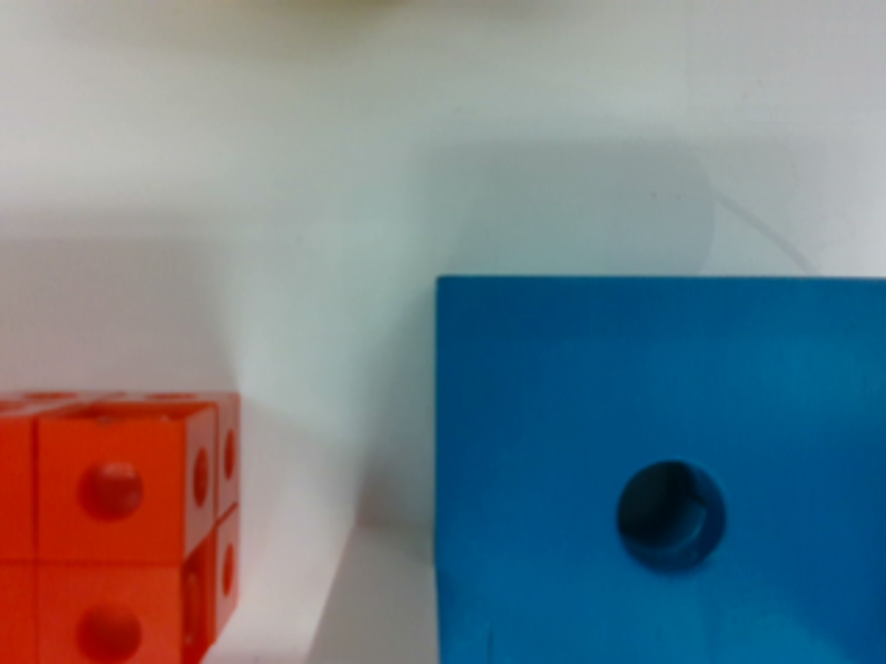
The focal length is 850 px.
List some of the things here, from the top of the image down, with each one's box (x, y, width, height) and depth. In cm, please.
1. blue block with hole: [435, 277, 451, 387], 11.9 cm
2. red cube block: [119, 393, 122, 124], 13.8 cm
3. red cube block: [36, 401, 180, 163], 11.3 cm
4. red cube block: [216, 509, 25, 127], 13.8 cm
5. red cube block: [39, 537, 177, 127], 11.1 cm
6. red cube block: [0, 562, 36, 102], 11.0 cm

